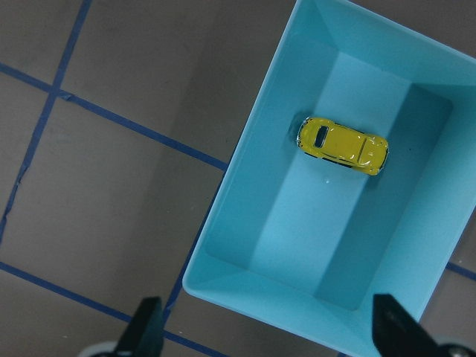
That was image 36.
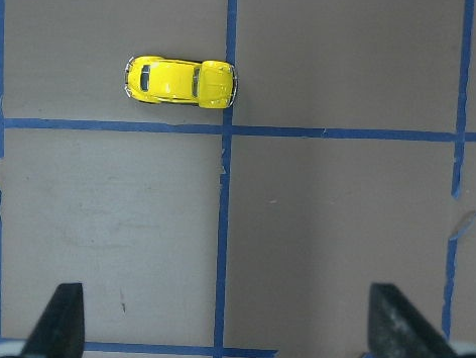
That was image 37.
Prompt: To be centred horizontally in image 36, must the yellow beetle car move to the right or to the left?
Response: left

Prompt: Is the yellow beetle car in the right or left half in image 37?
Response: left

